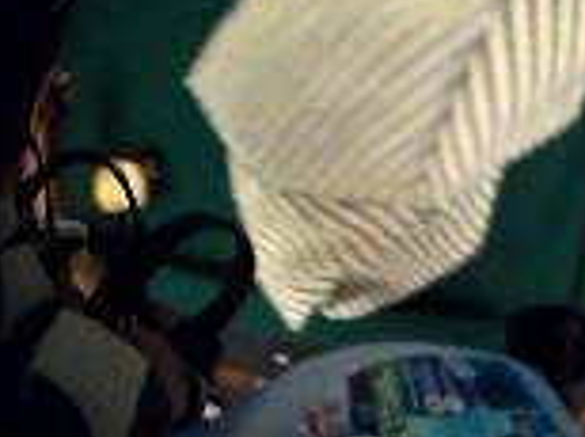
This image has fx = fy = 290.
Of the two, the surface at [393, 184] and the surface at [469, 267], which one is farther back? -> The more distant is the surface at [469, 267].
Say whether the surface at [438, 279] is located less than 50 centimeters from the camera that shot this. Return a boolean. -> True
I'd like the distance from the camera to the surface at [495, 241]. (in centimeters) -> About 19.4 centimeters from the camera.
